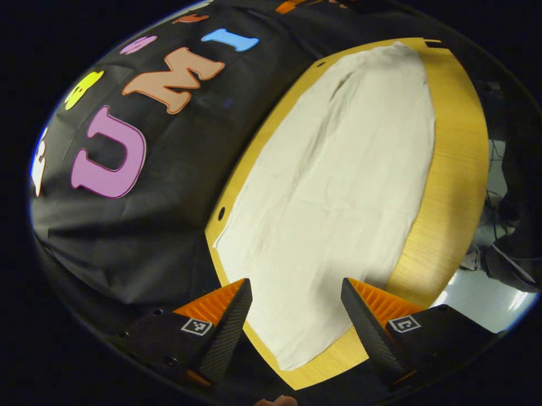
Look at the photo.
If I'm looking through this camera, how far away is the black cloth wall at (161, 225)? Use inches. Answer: 21.4 inches
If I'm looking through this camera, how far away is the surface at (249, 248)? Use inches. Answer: 13.6 inches
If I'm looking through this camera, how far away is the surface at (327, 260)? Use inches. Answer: 7.7 inches
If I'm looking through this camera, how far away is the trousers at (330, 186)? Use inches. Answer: 9.4 inches
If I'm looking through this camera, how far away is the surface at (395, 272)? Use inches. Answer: 5.0 inches
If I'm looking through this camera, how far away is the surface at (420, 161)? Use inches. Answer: 5.5 inches
